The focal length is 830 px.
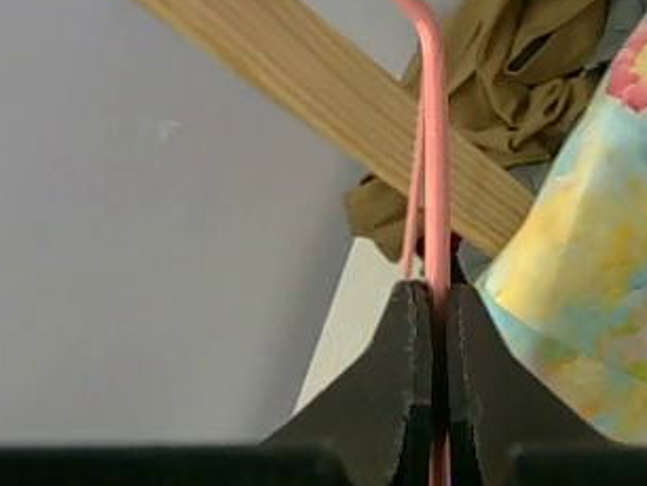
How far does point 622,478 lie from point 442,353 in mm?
80

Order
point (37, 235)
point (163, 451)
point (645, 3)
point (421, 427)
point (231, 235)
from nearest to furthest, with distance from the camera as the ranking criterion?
point (163, 451)
point (421, 427)
point (645, 3)
point (37, 235)
point (231, 235)

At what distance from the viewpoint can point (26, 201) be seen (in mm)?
885

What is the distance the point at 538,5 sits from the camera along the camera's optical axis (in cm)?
72.2

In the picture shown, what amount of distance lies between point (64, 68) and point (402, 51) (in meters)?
0.396

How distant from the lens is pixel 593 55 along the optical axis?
72.5 cm

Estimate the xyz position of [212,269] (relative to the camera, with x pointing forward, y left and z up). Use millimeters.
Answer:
(1016, 128, -30)

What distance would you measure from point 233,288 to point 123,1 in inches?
13.95

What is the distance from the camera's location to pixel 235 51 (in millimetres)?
383

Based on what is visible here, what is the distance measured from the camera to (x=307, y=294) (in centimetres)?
110.4

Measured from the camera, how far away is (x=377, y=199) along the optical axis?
85.0 centimetres

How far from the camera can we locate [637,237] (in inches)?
14.73

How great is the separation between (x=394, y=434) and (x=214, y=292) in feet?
3.102

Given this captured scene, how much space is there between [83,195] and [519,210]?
560 millimetres

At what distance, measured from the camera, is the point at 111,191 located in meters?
0.940

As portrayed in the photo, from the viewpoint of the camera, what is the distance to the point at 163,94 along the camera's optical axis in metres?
0.977

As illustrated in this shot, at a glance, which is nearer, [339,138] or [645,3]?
[339,138]

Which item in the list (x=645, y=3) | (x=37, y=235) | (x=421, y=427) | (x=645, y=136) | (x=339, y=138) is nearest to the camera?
(x=421, y=427)

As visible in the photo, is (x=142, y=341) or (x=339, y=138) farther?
(x=142, y=341)

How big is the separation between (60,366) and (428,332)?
2.775ft

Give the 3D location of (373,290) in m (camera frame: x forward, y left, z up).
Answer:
(1.014, -0.062, -0.057)

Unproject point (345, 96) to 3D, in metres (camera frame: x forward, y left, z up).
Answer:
(0.420, -0.012, 0.075)

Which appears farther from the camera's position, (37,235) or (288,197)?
(288,197)
